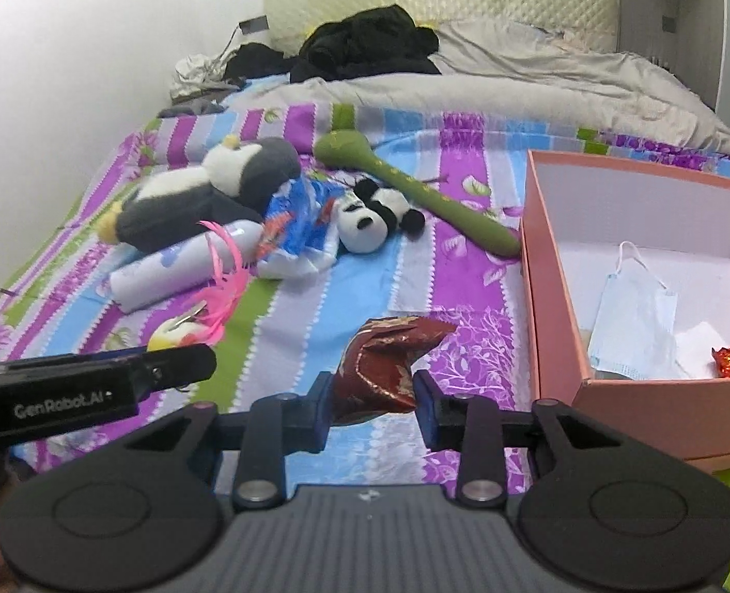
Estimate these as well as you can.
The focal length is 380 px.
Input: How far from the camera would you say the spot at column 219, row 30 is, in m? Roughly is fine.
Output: 1.72
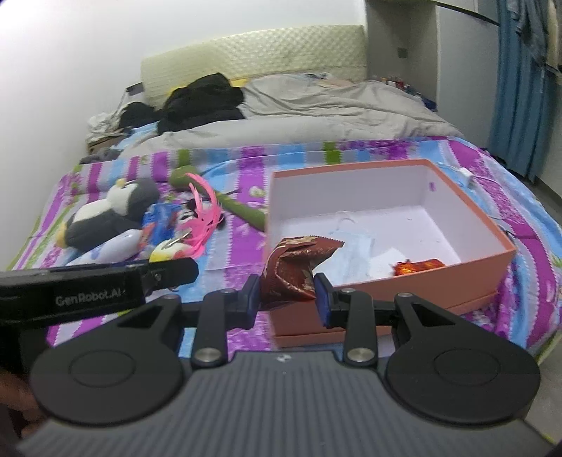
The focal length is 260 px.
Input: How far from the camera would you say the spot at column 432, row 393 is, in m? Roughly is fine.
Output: 0.04
